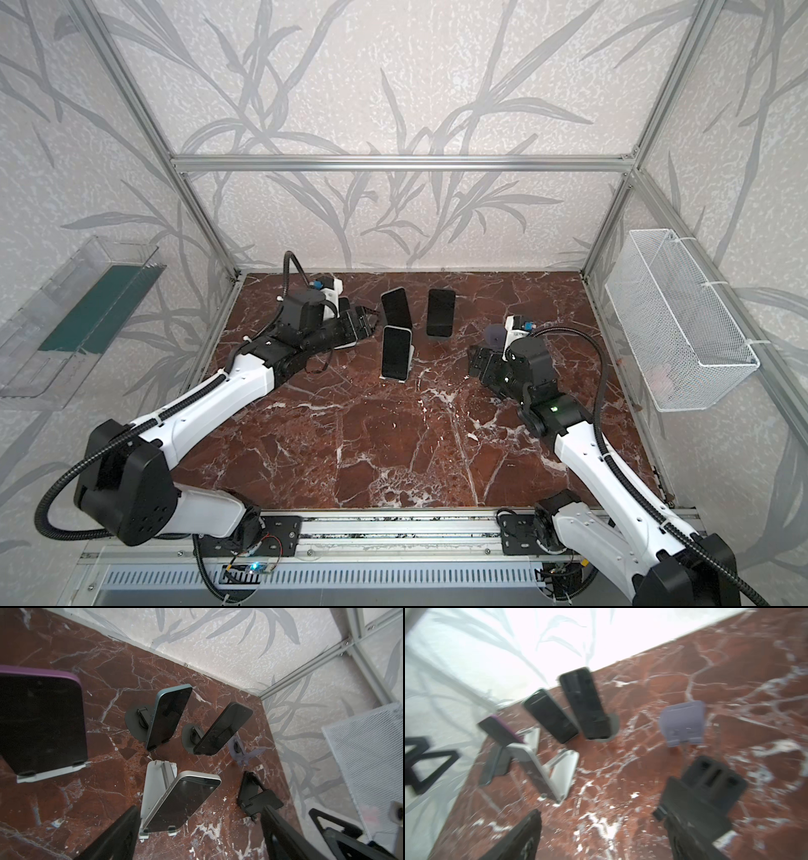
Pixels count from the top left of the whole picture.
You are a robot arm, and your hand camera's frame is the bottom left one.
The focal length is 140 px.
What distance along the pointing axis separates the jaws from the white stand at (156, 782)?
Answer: 151 mm.
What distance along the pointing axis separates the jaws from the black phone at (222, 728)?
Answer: 213 mm.
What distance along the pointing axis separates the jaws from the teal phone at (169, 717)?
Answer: 181 mm.
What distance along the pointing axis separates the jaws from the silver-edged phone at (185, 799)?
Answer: 83 mm.
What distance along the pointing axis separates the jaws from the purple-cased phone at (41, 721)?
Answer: 70 mm.
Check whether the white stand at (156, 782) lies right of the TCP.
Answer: Nope.
